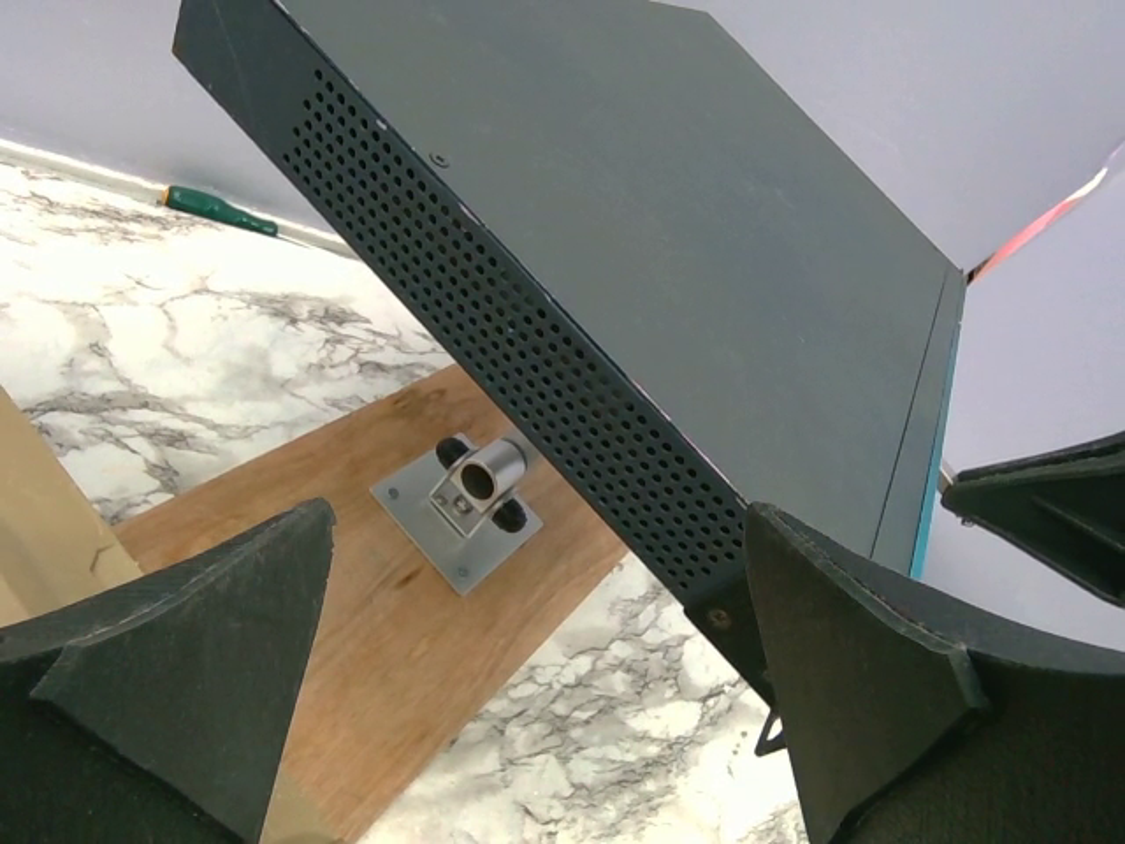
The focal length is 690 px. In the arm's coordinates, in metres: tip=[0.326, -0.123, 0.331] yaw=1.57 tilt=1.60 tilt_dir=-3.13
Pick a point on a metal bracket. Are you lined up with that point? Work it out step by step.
Metal bracket: pixel (447, 517)
Spot straight below the gripper: (241, 821)
Gap right in the image ≈ 0.079 m
Gap up in the image ≈ 0.202 m
Image right, in the arm's axes = (cos(yaw), sin(yaw)) = (cos(1.57), sin(1.57)) = (0.001, 1.000)
Image up, in the arm's axes = (-sin(yaw), cos(yaw)) = (-1.000, 0.001)
Move = gap right × image right + gap up × image up = 0.079 × (0.001, 1.000) + 0.202 × (-1.000, 0.001) = (-0.202, 0.079) m
New position = tip + move = (0.326, -0.123) + (-0.202, 0.079) = (0.124, -0.044) m
Length of the move = √((-0.202)² + 0.079²) = 0.217 m
Lined up (within 0.02 m)? 0.217 ≥ 0.02, so no
